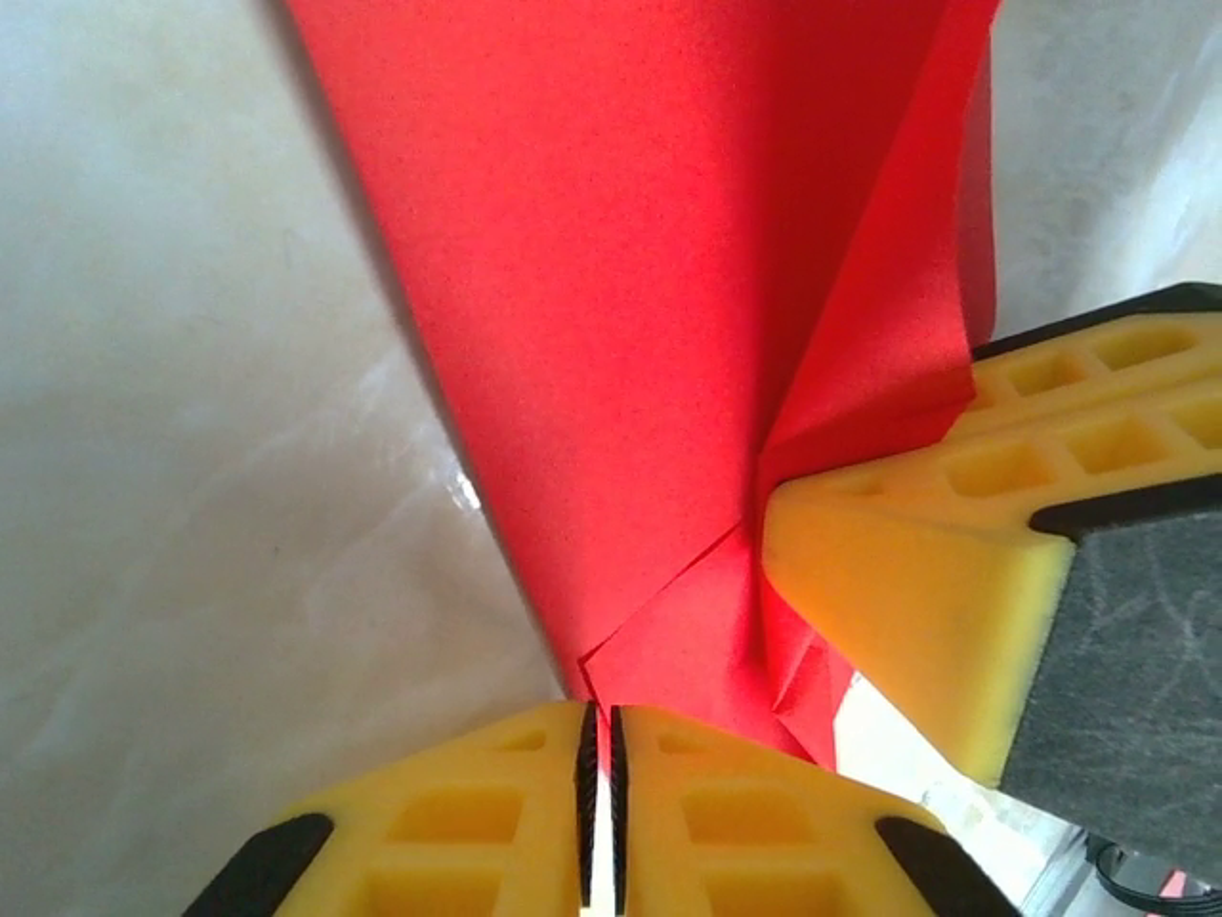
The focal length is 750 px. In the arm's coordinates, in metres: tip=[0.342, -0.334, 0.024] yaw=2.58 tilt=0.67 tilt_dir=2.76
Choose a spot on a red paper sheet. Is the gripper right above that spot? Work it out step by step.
Red paper sheet: at (663, 214)
Where the gripper would land: (572, 711)
Offset right in the image ≈ 0.011 m
Offset up in the image ≈ 0.061 m
Image right, in the arm's axes = (cos(yaw), sin(yaw)) = (cos(2.58), sin(2.58)) = (-0.846, 0.533)
Image up, in the arm's axes = (-sin(yaw), cos(yaw)) = (-0.533, -0.846)
Move = offset right × image right + offset up × image up = 0.011 × (-0.846, 0.533) + 0.061 × (-0.533, -0.846) = (-0.042, -0.046) m
Goal = tip + move = (0.342, -0.334) + (-0.042, -0.046) = (0.300, -0.380) m
Length of the move = √((-0.042)² + (-0.046)²) = 0.062 m
Lined up (within 0.02 m)? 0.062 ≥ 0.02, so no
